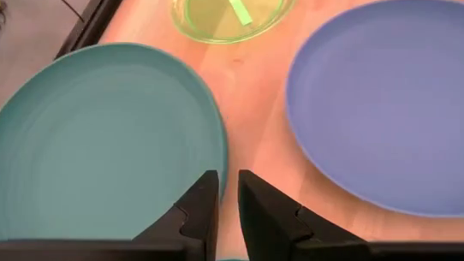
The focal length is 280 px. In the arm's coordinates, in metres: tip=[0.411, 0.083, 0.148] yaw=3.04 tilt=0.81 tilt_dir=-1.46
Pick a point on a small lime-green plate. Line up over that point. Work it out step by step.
Small lime-green plate: at (230, 7)
Where the gripper would land: (252, 230)
Error right in the picture ≈ -0.004 m
Error up in the picture ≈ 0.267 m
Picture right, in the arm's axes = (cos(yaw), sin(yaw)) = (cos(3.04), sin(3.04)) = (-0.995, 0.101)
Picture up, in the arm's axes = (-sin(yaw), cos(yaw)) = (-0.101, -0.995)
Move = error right × picture right + error up × picture up = -0.004 × (-0.995, 0.101) + 0.267 × (-0.101, -0.995) = (-0.023, -0.266) m
Target = tip + move = (0.411, 0.083) + (-0.023, -0.266) = (0.388, -0.183) m
Length of the move = √((-0.023)² + (-0.266)²) = 0.267 m
Lined up before moving (within 0.02 m)? 0.267 ≥ 0.02, so no
